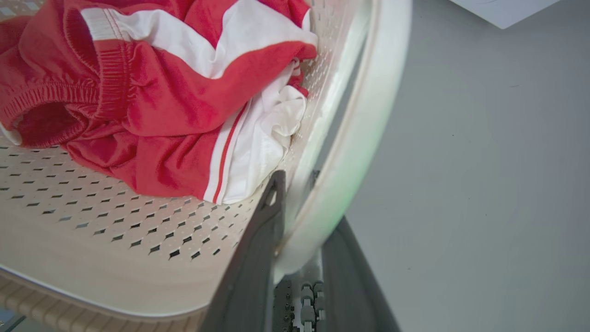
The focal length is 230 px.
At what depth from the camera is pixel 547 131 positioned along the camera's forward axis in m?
0.42

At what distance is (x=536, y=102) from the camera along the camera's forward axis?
415 millimetres

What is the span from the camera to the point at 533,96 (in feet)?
1.36

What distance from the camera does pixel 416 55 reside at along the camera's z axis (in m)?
0.36

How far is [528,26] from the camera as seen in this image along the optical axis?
1.331ft
